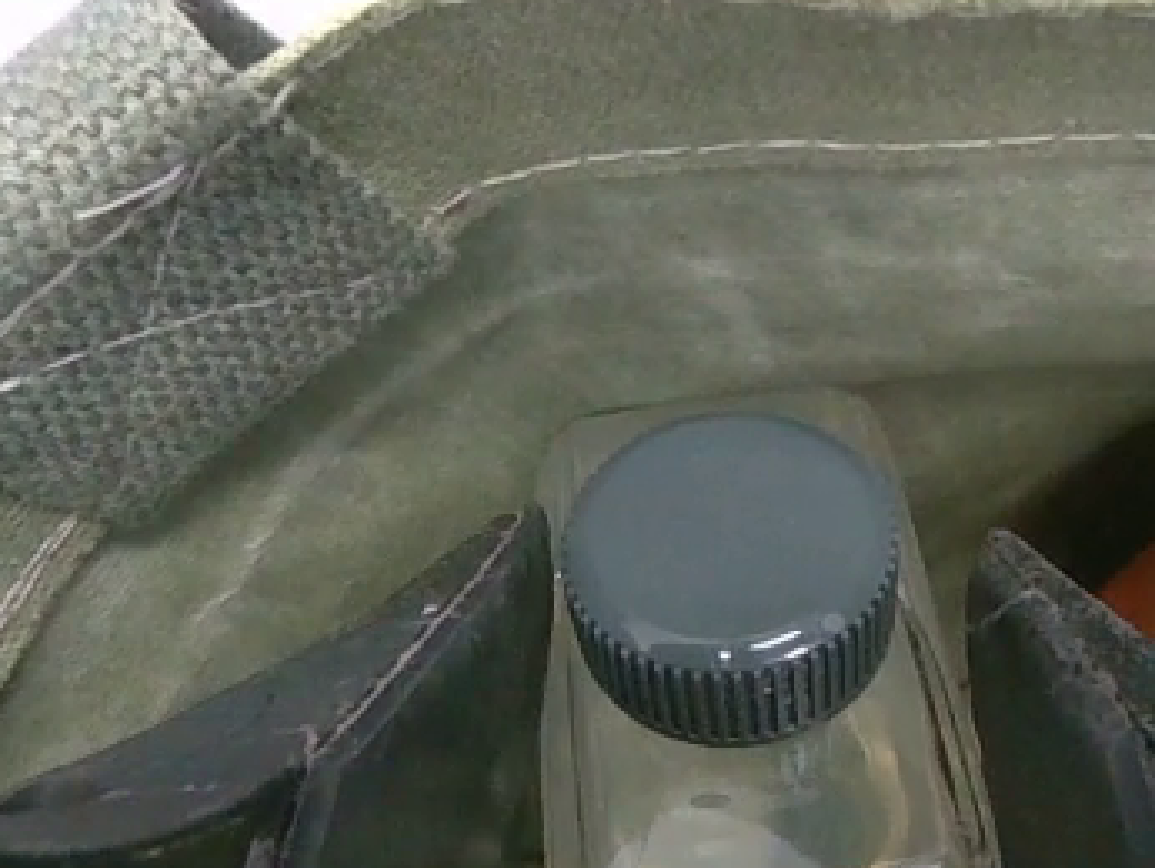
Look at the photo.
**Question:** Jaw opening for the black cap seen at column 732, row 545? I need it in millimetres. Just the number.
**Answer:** 33

